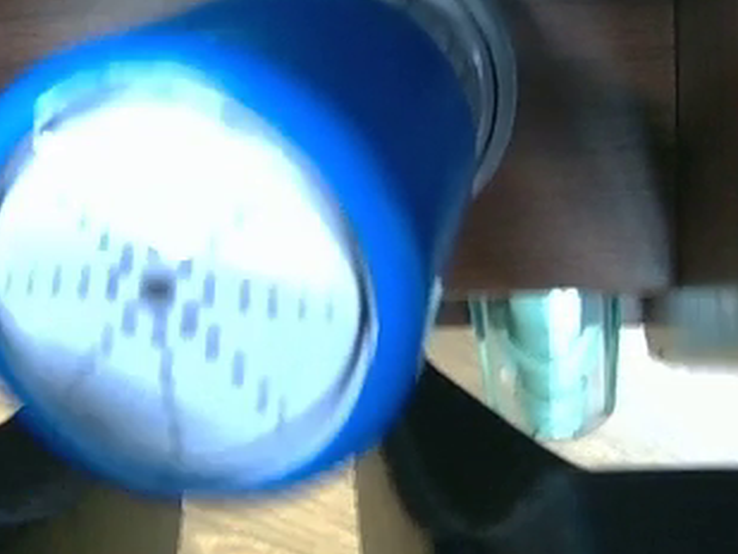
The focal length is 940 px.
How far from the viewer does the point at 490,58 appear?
9.1 centimetres

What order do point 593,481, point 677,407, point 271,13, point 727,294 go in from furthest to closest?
point 677,407, point 727,294, point 271,13, point 593,481

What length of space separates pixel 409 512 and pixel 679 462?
0.527 feet

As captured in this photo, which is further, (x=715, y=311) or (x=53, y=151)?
(x=715, y=311)

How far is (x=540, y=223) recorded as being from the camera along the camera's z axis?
0.108 metres

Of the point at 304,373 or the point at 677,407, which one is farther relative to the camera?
the point at 677,407

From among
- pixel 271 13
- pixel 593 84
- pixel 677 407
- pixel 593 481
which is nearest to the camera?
pixel 593 481

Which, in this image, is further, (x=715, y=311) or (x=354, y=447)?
(x=715, y=311)

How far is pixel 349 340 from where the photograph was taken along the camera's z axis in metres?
0.046

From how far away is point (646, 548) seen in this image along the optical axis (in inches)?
1.33

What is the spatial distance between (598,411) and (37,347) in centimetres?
11.8

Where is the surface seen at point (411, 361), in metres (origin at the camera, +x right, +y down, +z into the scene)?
(0.002, 0.004, 0.048)

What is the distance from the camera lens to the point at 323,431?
0.163ft

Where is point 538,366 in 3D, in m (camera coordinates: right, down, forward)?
(0.026, 0.014, 0.149)

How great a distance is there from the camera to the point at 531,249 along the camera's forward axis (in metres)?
0.110

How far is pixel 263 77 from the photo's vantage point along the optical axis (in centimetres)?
4.4

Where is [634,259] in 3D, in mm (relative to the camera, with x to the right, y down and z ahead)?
(30, -2, 108)

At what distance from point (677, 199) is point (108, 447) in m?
0.073

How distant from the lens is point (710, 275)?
88 millimetres

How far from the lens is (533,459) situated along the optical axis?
83 millimetres

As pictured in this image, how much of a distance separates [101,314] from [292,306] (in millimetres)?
10

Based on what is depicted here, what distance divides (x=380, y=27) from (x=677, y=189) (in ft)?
0.171
